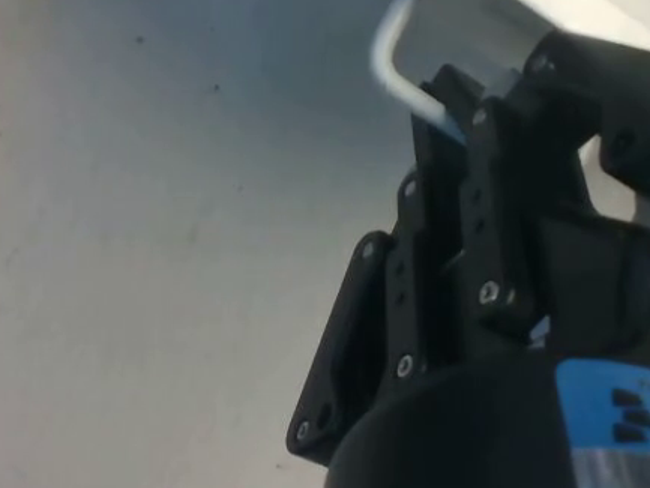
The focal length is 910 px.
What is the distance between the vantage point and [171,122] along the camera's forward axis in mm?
511

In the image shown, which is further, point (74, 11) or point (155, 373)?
point (155, 373)

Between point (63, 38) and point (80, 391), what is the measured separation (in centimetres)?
20.0

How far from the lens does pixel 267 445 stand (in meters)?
0.561

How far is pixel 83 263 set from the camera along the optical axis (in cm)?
52.1

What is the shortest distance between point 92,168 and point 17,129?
0.143ft

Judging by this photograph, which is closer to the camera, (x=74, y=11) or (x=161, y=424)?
(x=74, y=11)

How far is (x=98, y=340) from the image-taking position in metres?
0.532

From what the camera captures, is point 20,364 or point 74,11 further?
point 20,364

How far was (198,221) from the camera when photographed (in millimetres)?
526

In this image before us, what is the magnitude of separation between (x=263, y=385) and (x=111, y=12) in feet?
0.757

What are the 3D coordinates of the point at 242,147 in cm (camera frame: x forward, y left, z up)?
(52.0, 4.7, 5.5)

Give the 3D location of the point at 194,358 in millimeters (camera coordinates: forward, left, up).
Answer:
(542, 77, -68)

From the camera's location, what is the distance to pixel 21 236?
51.3 centimetres

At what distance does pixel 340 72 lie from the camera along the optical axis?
0.519 meters

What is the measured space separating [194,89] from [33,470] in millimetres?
242

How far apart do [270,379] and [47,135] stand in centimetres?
19.1

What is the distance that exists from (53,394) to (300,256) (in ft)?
0.536

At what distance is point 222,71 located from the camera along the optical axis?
0.509 m

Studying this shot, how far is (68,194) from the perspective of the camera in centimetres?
51.2

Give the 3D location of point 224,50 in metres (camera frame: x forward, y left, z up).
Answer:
(0.507, 0.056, 0.107)
